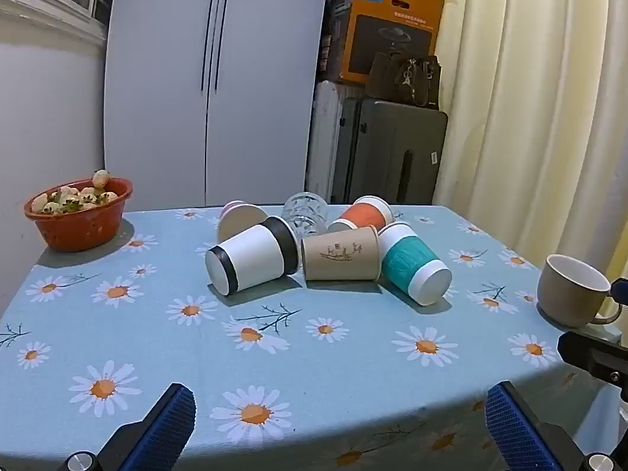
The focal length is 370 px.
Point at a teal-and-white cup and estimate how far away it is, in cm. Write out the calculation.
Pixel: (411, 267)
Opposite edges: (380, 233), (440, 297)
Size in the image = √((440 - 380)² + (297 - 233)²) = 88 px
Physical size ≈ 10.6 cm
Distance = focal length · physical size / size in the image = 370 · 10.6 / 88 = 44.6 cm
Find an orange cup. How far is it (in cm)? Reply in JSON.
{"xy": [368, 211], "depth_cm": 52.0}
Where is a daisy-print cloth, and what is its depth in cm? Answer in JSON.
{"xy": [339, 400], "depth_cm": 28.5}
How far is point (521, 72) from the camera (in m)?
0.995
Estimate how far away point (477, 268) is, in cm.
54.3
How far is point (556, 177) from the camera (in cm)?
95.9
